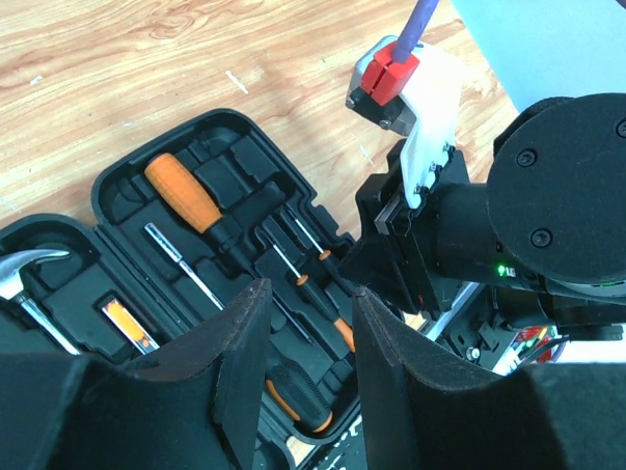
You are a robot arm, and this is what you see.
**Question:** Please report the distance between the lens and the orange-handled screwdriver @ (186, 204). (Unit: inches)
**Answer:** 12 inches.

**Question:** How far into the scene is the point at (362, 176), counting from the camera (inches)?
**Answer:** 16 inches.

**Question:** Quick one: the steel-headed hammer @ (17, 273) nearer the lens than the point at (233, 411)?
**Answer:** No.

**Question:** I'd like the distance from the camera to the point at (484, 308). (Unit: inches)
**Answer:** 17 inches.

